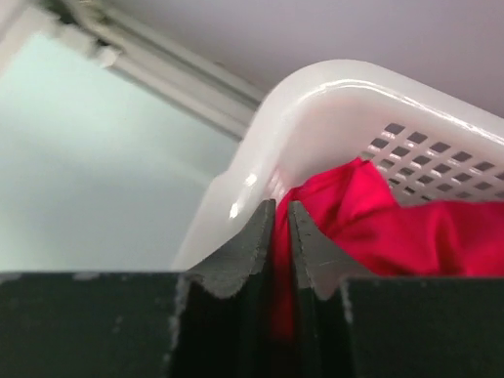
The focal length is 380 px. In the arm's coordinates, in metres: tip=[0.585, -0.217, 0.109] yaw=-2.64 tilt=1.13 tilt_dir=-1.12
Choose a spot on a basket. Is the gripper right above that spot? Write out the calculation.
Basket: at (357, 90)
Where the gripper would land: (268, 226)
Gap right in the picture: about 0.030 m
Gap up in the picture: about 0.045 m
Picture right, in the arm's axes = (cos(yaw), sin(yaw)) = (cos(-2.64), sin(-2.64)) = (-0.877, -0.481)
Picture up, in the arm's axes = (-sin(yaw), cos(yaw)) = (0.481, -0.877)
Move = gap right * picture right + gap up * picture up = 0.030 * (-0.877, -0.481) + 0.045 * (0.481, -0.877) = (-0.005, -0.054) m
Goal = tip + move = (0.585, -0.217) + (-0.005, -0.054) = (0.580, -0.271) m
Distance to move = sqrt((-0.005)^2 + (-0.054)^2) = 0.054 m
Lined up (within 0.02 m)? 0.054 >= 0.02, so no
